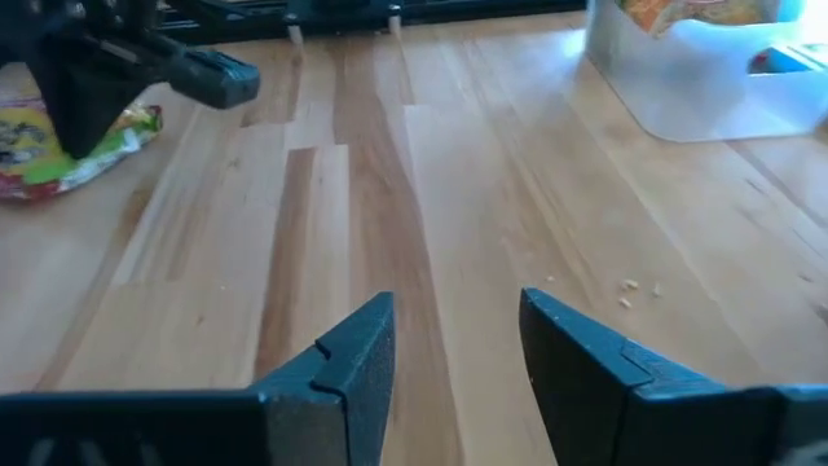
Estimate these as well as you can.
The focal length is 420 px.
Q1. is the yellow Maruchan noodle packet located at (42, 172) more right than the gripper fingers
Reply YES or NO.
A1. NO

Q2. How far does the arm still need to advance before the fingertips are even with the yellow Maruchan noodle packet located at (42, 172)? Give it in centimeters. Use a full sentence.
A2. Ignoring sideways offset, the yellow Maruchan noodle packet located at (42, 172) is ahead of the fingertips along the approach axis by 16.7 cm.

